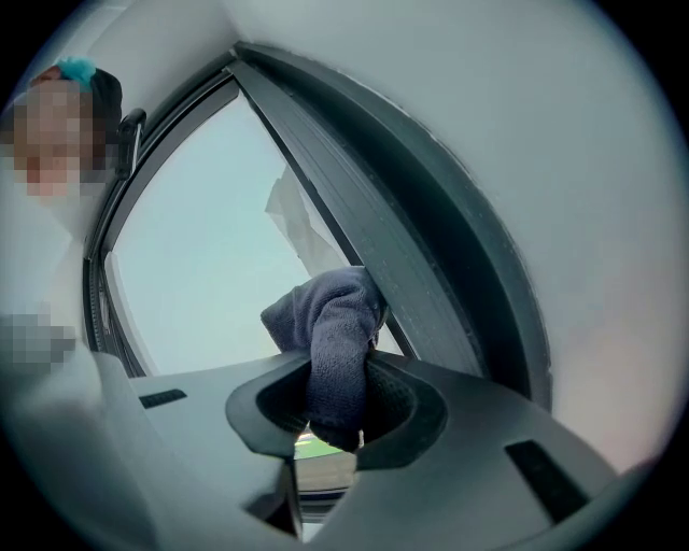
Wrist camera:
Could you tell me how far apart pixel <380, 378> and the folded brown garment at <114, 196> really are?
Not in the image

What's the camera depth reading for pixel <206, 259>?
281 millimetres

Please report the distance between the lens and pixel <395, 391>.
64 millimetres

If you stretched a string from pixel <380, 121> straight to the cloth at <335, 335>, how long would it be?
122 millimetres

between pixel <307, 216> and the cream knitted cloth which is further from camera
Not visible

